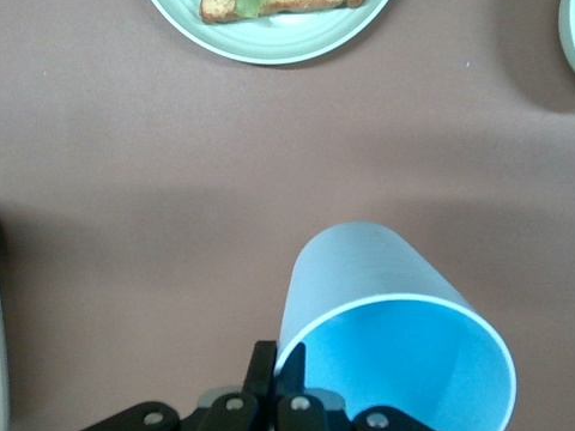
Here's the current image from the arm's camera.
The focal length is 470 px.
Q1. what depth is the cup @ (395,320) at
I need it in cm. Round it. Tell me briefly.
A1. 22 cm from the camera.

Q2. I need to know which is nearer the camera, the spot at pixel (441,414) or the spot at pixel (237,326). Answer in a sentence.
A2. Pretty sure it's the spot at pixel (441,414).

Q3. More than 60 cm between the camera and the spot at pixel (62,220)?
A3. no

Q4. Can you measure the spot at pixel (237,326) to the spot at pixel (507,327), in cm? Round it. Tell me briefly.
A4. roughly 23 cm

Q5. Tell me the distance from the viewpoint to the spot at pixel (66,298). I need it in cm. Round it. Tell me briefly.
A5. Somewhere near 41 cm.

